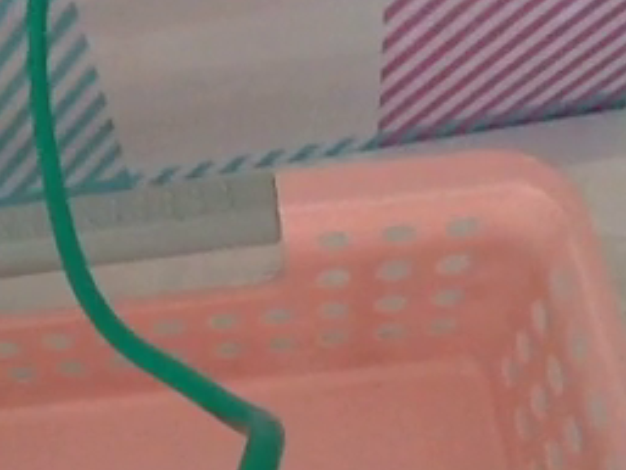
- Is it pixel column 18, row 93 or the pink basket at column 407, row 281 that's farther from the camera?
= pixel column 18, row 93
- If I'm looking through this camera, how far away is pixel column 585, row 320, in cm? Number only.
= 20
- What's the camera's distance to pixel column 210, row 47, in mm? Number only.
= 293
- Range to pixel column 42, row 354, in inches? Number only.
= 10
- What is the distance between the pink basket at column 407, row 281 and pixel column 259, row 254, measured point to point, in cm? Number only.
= 4
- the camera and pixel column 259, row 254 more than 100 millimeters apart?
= yes
